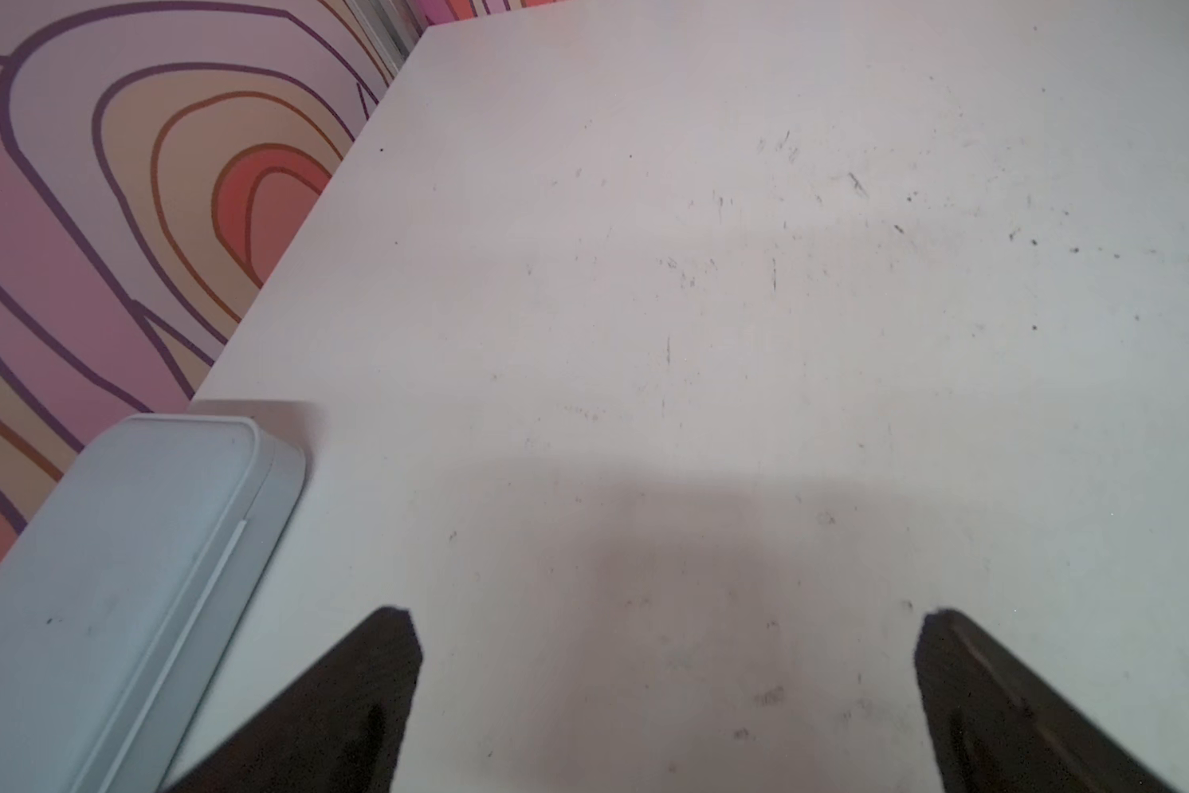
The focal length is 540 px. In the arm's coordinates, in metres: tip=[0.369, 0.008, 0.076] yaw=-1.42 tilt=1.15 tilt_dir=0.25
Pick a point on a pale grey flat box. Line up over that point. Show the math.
Pale grey flat box: at (103, 595)
Where the gripper would land: (710, 691)
Gap right in the picture: about -0.200 m
Gap up in the picture: about 0.029 m
Picture right, in the arm's axes = (cos(yaw), sin(yaw)) = (cos(-1.42), sin(-1.42)) = (0.150, -0.989)
Picture up, in the arm's axes = (-sin(yaw), cos(yaw)) = (0.989, 0.150)
Move = gap right * picture right + gap up * picture up = -0.200 * (0.150, -0.989) + 0.029 * (0.989, 0.150) = (-0.001, 0.202) m
Goal = tip + move = (0.369, 0.008) + (-0.001, 0.202) = (0.368, 0.210) m
Distance to move = sqrt((-0.001)^2 + 0.202^2) = 0.202 m
Already lined up (within 0.02 m)? 0.202 >= 0.02, so no
